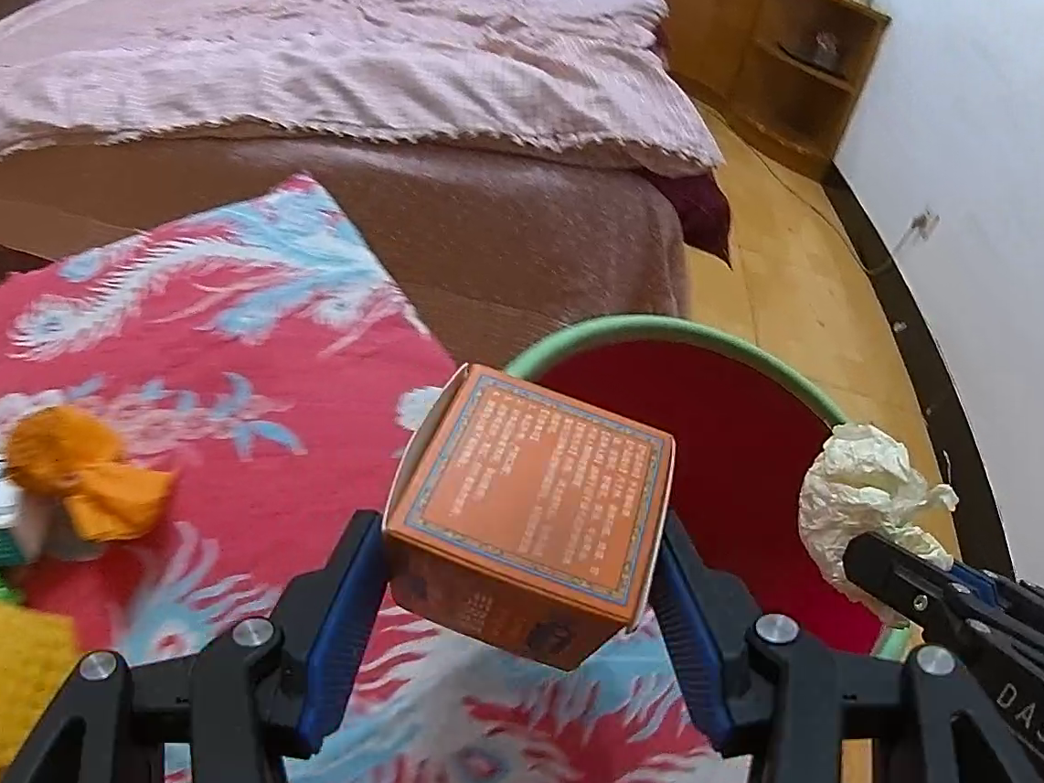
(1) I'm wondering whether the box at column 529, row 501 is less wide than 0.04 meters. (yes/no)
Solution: no
